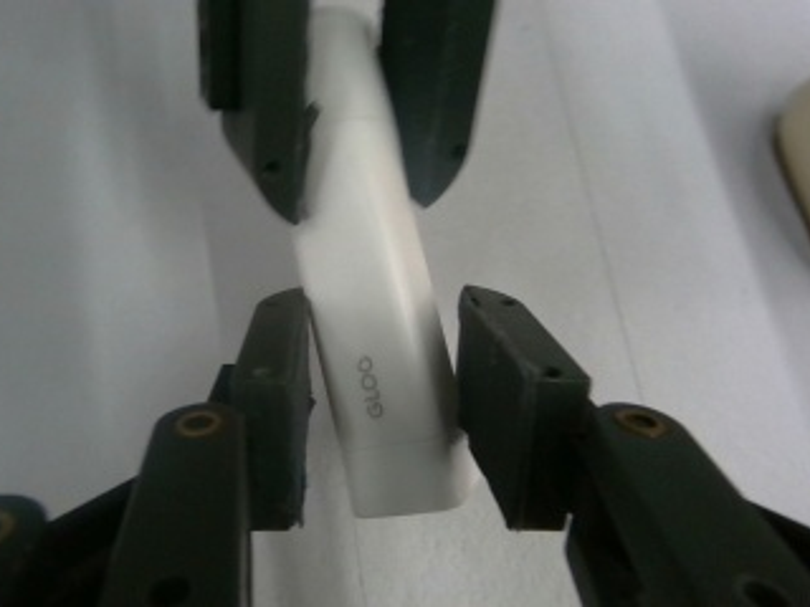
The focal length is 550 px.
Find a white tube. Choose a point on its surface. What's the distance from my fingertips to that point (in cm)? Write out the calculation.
Where the fingertips would meet: pixel (379, 334), depth ≈ 11.2 cm
White tube: pixel (386, 367), depth ≈ 9.1 cm
Forward = object depth − fingertip depth = 9.1 − 11.2 = -2.1 cm
Right of the fingertips ≈ 0.0 cm
Down from the fingertips ≈ 0.4 cm
Distance = √(forward² + right² + down²) = √((-2.1)² + 0.0² + 0.4²) = 2.1 cm
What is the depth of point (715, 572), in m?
0.046
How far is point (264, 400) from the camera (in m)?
0.069
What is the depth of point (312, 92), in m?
0.094
